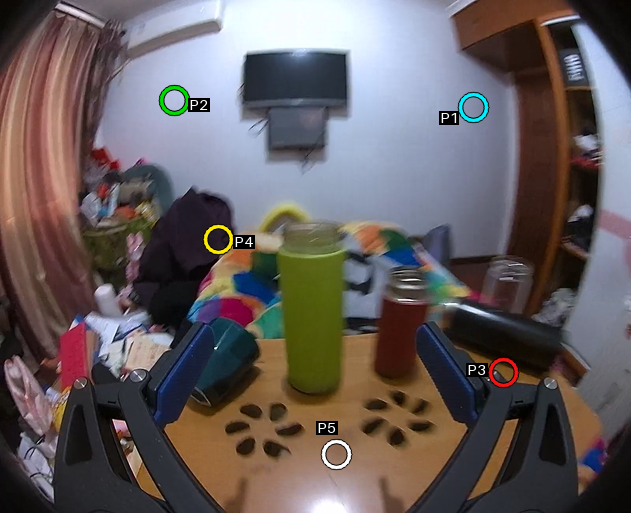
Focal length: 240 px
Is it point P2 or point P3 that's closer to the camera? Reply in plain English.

Point P3, by the look of it.

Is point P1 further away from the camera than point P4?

yes

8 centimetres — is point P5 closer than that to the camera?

no

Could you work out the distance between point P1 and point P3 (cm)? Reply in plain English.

It comes to 230.0 centimetres.

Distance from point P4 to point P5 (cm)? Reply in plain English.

That's roughly 83.7 centimetres.

